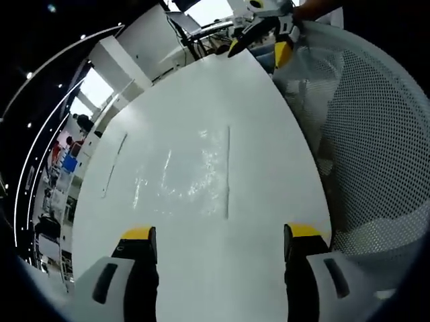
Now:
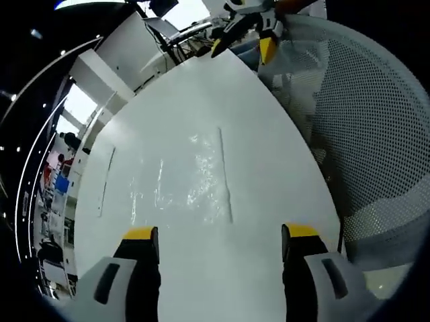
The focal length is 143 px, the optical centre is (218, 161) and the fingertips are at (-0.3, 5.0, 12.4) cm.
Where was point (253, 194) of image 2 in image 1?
[252, 193]
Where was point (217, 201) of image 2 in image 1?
[217, 196]
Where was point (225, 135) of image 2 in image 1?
[233, 133]
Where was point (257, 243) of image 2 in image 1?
[255, 243]
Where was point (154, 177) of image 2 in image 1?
[161, 166]
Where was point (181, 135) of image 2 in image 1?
[191, 129]
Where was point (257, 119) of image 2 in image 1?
[266, 121]
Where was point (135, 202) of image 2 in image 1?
[139, 187]
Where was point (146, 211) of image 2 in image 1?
[149, 198]
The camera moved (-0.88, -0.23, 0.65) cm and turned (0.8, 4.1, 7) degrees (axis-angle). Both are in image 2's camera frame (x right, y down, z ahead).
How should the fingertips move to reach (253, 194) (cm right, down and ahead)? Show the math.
In image 1: (252, 193)
Lens distortion: small
Without the rotation = (252, 193) rotated by (-0.8, -4.1, -7) degrees = (245, 191)
Parallax in x = 245 - 253 = -8 px, too small to triangulate
Estimated depth: about 18.5 cm
Right of the camera: about 4.7 cm
Down from the camera: about 4.4 cm
From the fingertips = (right, down, depth) - fingertips = (4.7, 4.4, 18.5) - (-0.3, 5.0, 12.4) = (5.0, -0.6, 6.1) cm
Is that point where the fingertips would close? no
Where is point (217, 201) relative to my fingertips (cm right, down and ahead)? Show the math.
In image 1: (217, 196)
Lens distortion: small
Without the rotation = (217, 196) rotated by (-0.8, -4.1, -7) degrees = (211, 199)
Parallax in x = 211 - 217 = -6 px, too small to triangulate
Estimated depth: about 20.1 cm
Right of the camera: about -0.2 cm
Down from the camera: about 5.8 cm
From the fingertips = (right, down, depth) - fingertips = (-0.2, 5.8, 20.1) - (-0.3, 5.0, 12.4) = (0.1, 0.8, 7.7) cm
Is that point where the fingertips would close? no
